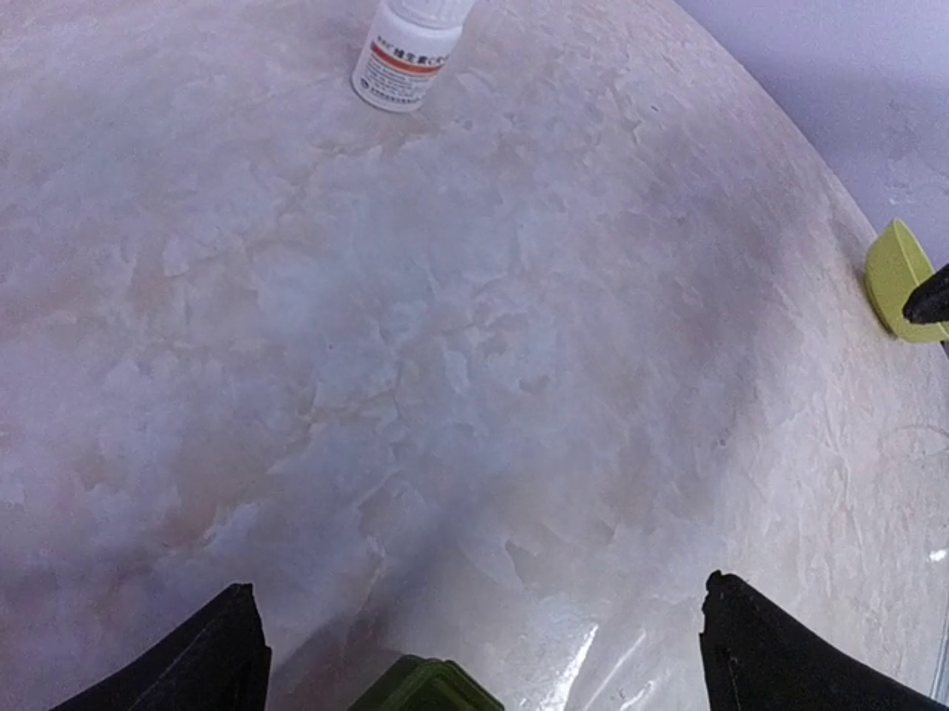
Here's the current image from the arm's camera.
Assuming the axes x right, y down, z forward, what is the location of the small white bottle in centimeters relative to the camera?
(-2.2, -11.2, 15.6)
